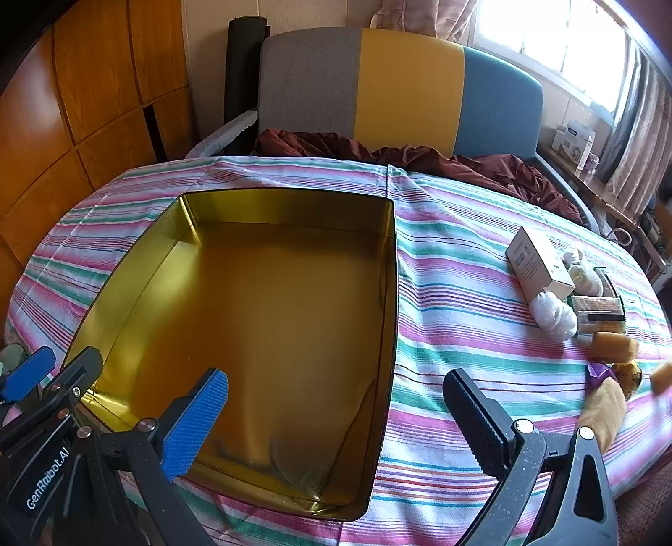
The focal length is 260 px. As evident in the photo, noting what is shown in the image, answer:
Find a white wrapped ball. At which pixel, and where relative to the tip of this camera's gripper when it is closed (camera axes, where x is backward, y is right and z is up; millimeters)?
(552,315), offset (-66, 225, 14)

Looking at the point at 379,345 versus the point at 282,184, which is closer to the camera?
the point at 379,345

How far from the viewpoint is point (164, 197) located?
0.37m

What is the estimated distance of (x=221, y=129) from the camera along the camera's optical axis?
65.4 cm

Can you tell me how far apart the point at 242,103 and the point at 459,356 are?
1.12m

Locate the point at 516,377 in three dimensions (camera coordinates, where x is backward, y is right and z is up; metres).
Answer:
(-0.188, 0.170, -0.078)

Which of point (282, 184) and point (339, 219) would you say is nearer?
point (339, 219)

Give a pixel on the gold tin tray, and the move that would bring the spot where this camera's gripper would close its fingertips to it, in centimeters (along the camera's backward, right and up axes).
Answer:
(269, 319), offset (-9.6, -5.9, 1.3)

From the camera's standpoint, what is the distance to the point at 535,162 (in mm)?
697

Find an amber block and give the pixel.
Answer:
(615, 347)

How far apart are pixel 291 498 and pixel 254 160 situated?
1.683ft

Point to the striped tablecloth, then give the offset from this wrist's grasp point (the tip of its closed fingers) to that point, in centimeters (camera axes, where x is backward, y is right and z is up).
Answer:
(462, 294), offset (-11.6, 13.2, 3.6)

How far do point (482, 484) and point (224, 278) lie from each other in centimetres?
30.5

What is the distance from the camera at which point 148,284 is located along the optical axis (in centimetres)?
24.9

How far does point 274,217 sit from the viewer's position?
29.7 cm

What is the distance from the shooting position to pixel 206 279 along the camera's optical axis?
252 millimetres

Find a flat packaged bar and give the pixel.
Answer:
(599,309)

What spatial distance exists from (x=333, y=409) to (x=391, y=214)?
18.5 cm

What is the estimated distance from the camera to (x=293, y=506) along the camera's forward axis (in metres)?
0.13

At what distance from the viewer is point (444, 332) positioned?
219mm

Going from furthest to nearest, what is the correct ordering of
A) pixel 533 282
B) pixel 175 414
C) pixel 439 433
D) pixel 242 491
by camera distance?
pixel 533 282
pixel 439 433
pixel 242 491
pixel 175 414

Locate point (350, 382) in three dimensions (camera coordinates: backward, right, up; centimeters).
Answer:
(-19.3, 1.2, -6.9)

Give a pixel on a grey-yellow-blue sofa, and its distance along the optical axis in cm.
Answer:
[408,84], 64.1 cm
